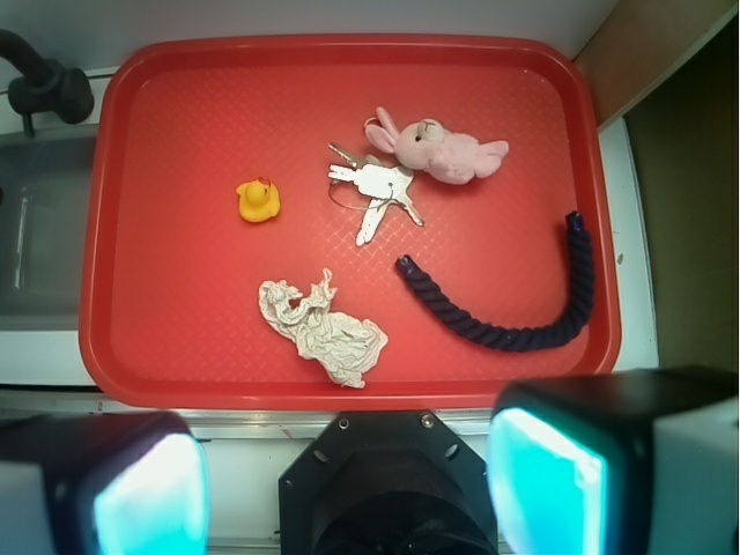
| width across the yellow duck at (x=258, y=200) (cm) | 3 |
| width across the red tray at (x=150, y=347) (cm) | 40 |
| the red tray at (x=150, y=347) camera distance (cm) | 28 |
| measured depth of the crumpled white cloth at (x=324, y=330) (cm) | 27 |
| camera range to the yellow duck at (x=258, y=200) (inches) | 11 |
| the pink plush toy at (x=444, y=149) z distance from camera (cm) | 27 |
